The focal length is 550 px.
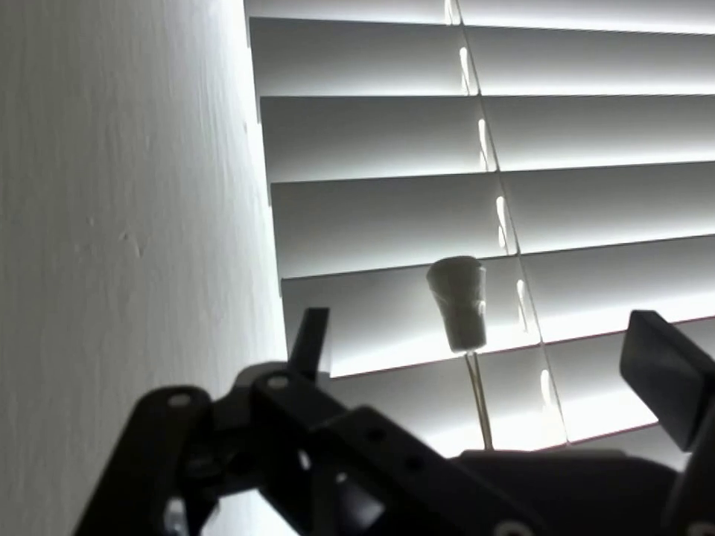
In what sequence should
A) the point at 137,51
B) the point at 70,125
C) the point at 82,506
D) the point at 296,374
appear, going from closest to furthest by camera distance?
the point at 296,374 < the point at 82,506 < the point at 70,125 < the point at 137,51

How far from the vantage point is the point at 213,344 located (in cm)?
25.8

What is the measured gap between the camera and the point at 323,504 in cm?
9.7

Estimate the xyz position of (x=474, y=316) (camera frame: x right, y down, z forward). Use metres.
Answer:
(0.047, 0.019, 0.219)

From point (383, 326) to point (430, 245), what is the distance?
0.149ft

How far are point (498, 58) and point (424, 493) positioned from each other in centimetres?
27.2

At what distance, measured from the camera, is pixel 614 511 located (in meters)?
0.082

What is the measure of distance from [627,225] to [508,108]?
0.088m

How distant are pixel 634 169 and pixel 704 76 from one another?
96 millimetres

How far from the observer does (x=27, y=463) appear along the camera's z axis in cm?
22.7

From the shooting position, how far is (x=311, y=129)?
0.845 feet

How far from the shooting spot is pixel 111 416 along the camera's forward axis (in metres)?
0.239

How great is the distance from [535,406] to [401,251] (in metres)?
0.093

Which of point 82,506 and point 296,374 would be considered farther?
point 82,506

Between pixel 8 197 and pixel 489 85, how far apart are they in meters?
0.242

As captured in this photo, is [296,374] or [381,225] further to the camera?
[381,225]

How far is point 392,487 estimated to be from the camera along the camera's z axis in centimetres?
7.9

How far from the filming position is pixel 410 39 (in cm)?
28.6

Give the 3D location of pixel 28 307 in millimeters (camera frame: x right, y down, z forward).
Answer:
(-145, 17, 245)

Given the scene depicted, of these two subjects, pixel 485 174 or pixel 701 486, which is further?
pixel 485 174

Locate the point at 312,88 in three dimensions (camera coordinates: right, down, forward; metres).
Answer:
(-0.022, -0.087, 0.265)

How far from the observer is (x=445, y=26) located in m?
0.294

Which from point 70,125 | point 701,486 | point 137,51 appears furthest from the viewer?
point 137,51
